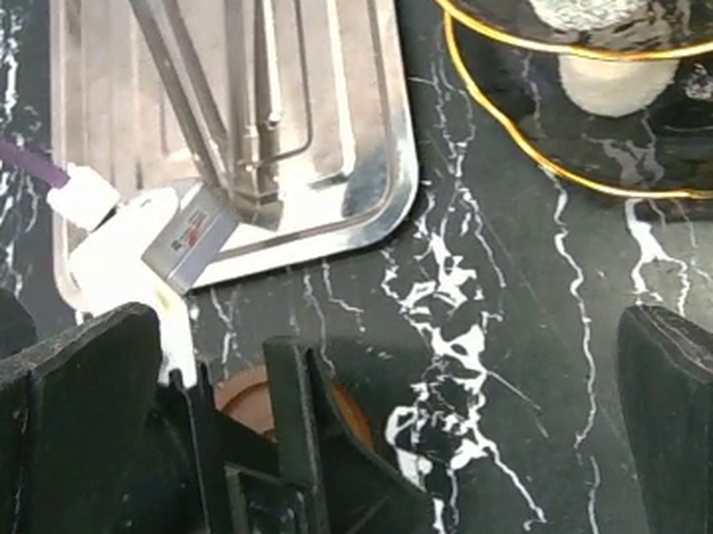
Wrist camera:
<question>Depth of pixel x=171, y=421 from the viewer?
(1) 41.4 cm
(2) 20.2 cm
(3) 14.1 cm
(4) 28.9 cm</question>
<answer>(4)</answer>
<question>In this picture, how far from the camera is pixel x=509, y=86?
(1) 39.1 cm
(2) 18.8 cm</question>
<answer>(1)</answer>
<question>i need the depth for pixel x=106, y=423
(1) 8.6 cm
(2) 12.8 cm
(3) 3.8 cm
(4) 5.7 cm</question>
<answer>(2)</answer>
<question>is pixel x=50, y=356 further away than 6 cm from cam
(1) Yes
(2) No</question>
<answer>(1)</answer>
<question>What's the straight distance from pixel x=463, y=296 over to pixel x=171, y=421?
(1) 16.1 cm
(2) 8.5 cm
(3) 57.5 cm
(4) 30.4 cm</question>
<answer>(1)</answer>
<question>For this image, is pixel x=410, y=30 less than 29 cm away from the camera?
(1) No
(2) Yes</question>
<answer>(1)</answer>
